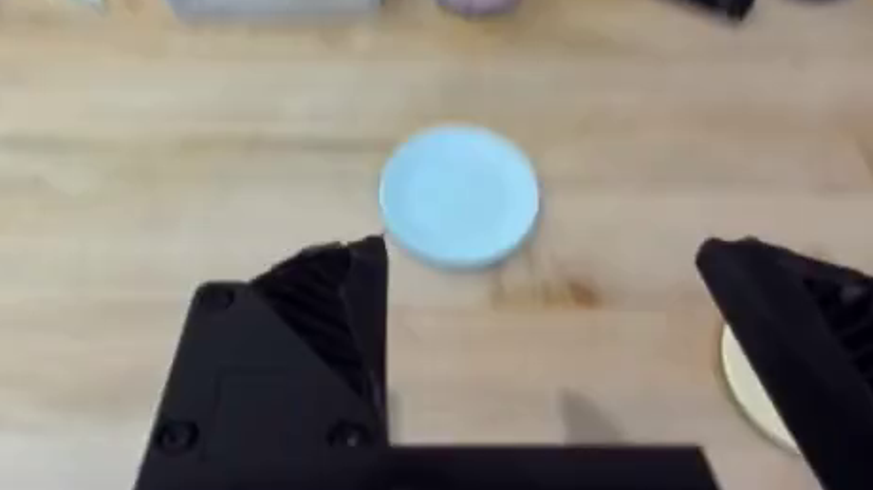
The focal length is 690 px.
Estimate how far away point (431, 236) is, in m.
0.49
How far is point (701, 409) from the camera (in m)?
0.43
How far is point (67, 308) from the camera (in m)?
0.48
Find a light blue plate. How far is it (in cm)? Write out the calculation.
Pixel: (462, 196)
Opposite edges: (378, 198), (538, 198)
Apparent size = 538 - 378 = 160 px
True size ≈ 11.5 cm
Depth = focal length · true size / apparent size = 690 · 11.5 / 160 = 49.6 cm
